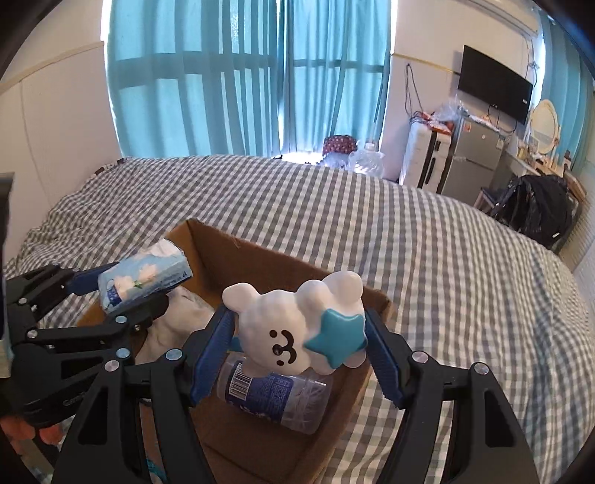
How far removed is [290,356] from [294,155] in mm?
2273

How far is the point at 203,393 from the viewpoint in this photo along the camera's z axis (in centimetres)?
6.7

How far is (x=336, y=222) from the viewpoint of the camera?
35.3 cm

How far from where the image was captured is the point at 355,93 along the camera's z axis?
1.635 metres

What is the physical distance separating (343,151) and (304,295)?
2009mm

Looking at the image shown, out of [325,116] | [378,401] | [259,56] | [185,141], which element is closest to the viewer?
[378,401]

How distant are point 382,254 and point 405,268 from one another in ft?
0.126

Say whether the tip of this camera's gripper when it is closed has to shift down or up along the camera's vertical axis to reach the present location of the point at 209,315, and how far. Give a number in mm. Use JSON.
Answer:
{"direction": "down", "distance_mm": 25}

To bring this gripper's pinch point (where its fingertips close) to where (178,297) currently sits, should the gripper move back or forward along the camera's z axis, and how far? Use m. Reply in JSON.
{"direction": "forward", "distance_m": 0.059}

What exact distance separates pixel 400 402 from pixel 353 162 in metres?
1.483

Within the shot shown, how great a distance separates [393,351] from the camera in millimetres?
77

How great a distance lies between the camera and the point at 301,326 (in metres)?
0.095

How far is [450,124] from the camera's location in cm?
120.9

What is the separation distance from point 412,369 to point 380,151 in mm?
2091

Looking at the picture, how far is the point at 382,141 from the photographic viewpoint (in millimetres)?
1742

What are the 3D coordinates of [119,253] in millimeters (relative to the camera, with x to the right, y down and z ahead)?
(-305, 6, 306)

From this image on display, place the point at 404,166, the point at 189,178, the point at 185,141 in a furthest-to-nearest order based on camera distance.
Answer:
the point at 404,166 → the point at 185,141 → the point at 189,178

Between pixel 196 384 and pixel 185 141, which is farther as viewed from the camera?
pixel 185 141

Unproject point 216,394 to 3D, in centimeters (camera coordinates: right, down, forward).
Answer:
(-8.3, 14.7, 19.1)

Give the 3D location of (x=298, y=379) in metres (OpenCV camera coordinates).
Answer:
(0.001, 0.099, 0.156)

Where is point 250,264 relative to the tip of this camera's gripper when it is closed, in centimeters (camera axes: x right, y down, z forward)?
(-4.5, -2.3, 8.3)

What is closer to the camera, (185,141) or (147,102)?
(147,102)

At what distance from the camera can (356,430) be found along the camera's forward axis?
0.516ft

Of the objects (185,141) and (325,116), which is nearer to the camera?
(185,141)

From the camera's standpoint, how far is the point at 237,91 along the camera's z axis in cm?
114.4

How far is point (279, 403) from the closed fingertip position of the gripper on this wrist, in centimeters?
8.1

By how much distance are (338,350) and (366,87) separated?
213.9cm
